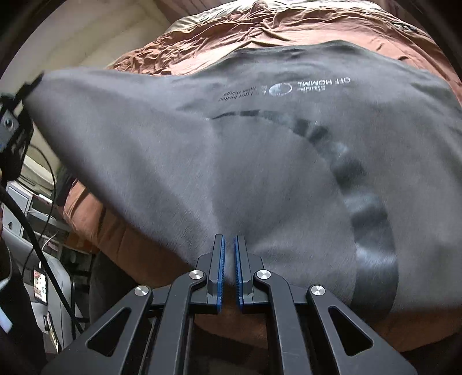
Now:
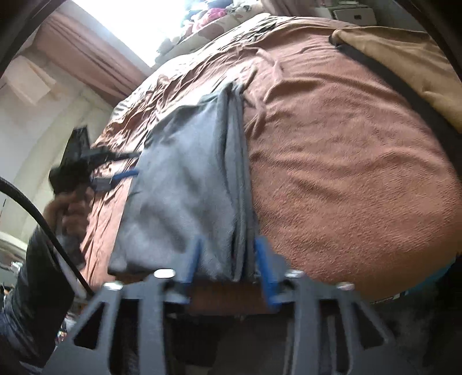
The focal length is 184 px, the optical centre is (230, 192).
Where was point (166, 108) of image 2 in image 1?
[283, 29]
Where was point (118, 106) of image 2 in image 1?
[183, 19]
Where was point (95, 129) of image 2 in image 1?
[142, 39]
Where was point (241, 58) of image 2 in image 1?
[390, 36]
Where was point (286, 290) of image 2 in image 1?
on the gripper
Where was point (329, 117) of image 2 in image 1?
out of view
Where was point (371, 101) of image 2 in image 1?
out of view
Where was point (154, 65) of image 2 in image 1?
out of view
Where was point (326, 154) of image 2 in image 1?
out of view
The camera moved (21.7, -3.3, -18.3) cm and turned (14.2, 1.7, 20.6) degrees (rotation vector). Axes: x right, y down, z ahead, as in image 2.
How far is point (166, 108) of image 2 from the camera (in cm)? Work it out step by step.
Same point in image 1: (283, 29)
Lens distortion: too large to triangulate
Estimated depth: about 60.3 cm
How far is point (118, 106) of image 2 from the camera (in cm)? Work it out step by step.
Same point in image 1: (183, 19)
Lens distortion: too large to triangulate
Estimated depth: about 116.2 cm
